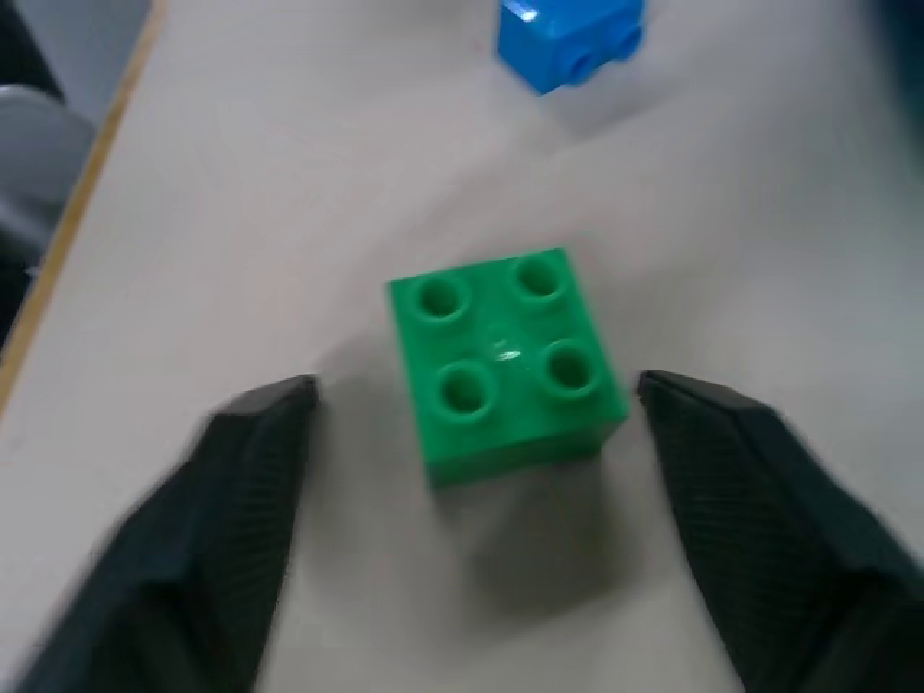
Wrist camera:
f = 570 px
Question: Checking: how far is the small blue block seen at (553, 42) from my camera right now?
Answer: 13.1 cm

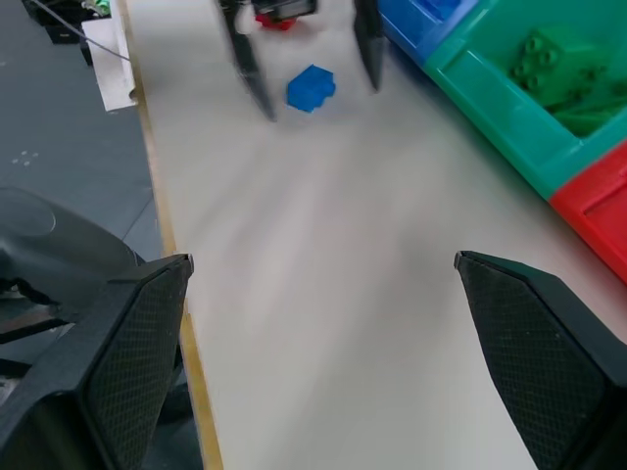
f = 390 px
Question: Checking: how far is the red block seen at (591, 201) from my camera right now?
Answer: 19.0 cm

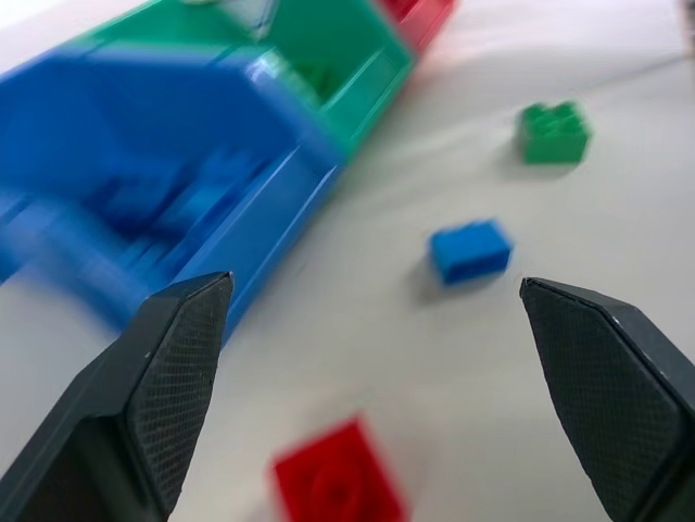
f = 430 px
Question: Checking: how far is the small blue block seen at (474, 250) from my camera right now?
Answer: 18.8 cm

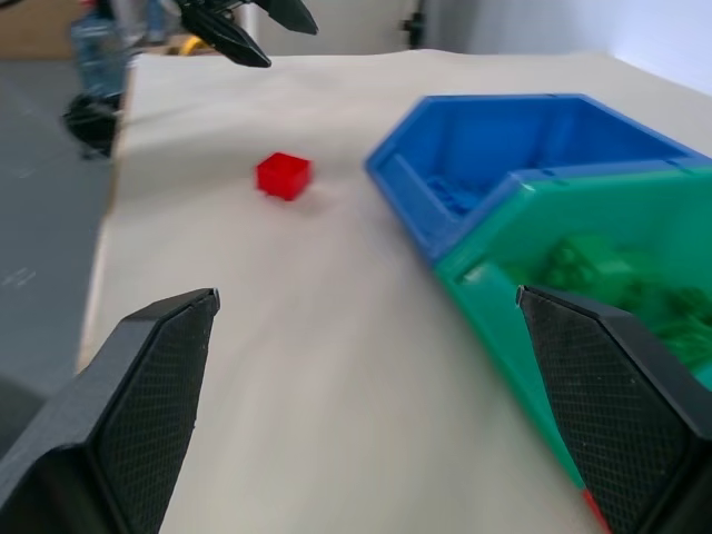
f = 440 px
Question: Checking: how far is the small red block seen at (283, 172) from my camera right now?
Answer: 34.7 cm

